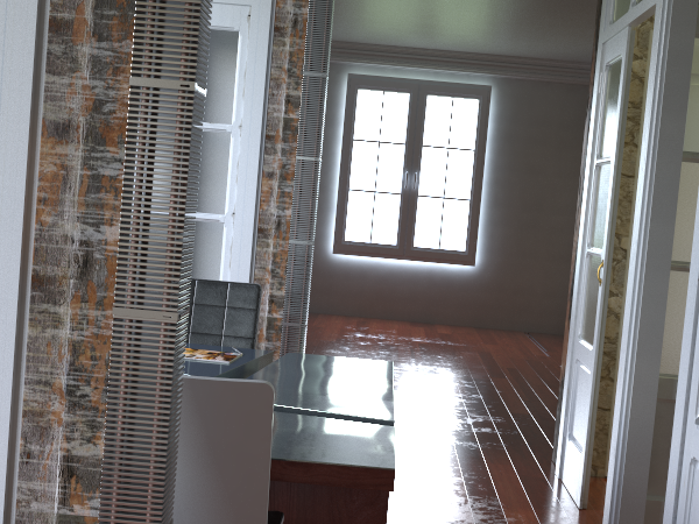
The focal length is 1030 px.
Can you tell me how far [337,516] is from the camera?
302 cm

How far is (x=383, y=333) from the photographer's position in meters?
10.3

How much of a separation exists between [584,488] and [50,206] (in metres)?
3.44

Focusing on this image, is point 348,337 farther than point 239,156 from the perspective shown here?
Yes

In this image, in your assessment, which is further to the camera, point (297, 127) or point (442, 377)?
point (442, 377)

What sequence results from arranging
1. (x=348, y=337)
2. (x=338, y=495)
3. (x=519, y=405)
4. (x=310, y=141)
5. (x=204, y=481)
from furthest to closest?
(x=348, y=337)
(x=519, y=405)
(x=310, y=141)
(x=338, y=495)
(x=204, y=481)

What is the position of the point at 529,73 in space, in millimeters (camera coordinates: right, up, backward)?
(1969, 2058, -11239)

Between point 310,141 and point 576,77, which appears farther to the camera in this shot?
point 576,77

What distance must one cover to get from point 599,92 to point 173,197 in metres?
3.68

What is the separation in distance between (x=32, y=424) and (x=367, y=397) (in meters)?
1.73

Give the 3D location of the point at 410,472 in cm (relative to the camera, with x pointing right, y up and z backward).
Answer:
(30, -104, -507)

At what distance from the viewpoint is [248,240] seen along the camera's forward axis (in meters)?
4.94

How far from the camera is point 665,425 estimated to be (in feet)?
13.4

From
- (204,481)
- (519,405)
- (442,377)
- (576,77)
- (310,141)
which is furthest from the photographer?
(576,77)

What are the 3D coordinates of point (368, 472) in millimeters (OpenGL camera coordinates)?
(48, -522, -2562)

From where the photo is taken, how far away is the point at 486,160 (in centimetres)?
1139

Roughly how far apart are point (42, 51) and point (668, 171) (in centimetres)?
273

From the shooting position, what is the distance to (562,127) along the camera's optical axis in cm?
1134

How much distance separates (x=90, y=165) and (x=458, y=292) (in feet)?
32.3

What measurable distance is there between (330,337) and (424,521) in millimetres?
5408

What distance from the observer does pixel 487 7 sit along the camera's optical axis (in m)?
8.60

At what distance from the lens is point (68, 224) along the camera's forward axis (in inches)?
71.5

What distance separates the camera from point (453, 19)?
30.4 ft
